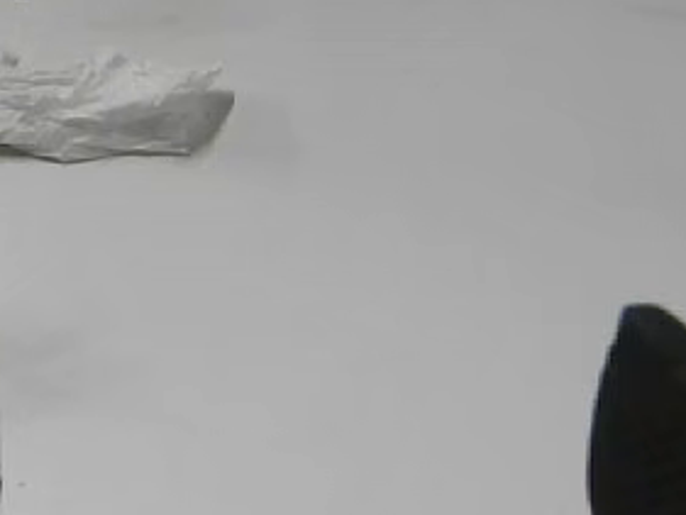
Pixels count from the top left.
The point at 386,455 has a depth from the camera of 33.5 centimeters.
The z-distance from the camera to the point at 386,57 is 42.8 centimeters.
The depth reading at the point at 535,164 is 40.1 centimeters.
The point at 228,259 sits 37.2 centimeters from the camera.
